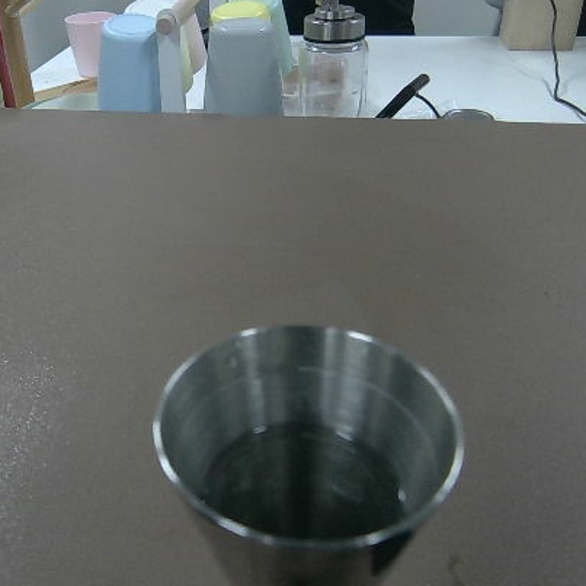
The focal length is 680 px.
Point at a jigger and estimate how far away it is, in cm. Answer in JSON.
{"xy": [308, 444], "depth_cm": 12.9}
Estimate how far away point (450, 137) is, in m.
0.497
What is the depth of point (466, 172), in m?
0.446
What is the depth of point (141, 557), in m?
0.215
